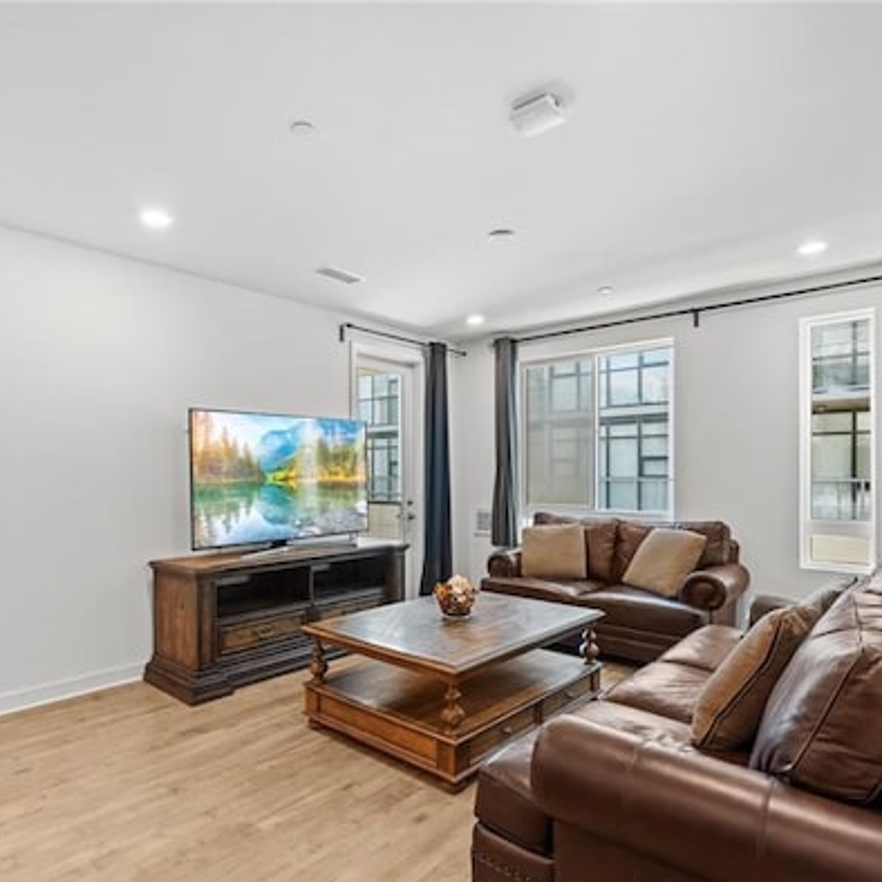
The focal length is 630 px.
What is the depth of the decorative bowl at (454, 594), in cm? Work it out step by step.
Opposite edges: (432, 593), (477, 593)
Real size ~ 22.9 cm
Apparent size = 477 - 432 = 45 px
Depth = focal length * real size / apparent size = 630 * 22.9 / 45 = 320.6 cm
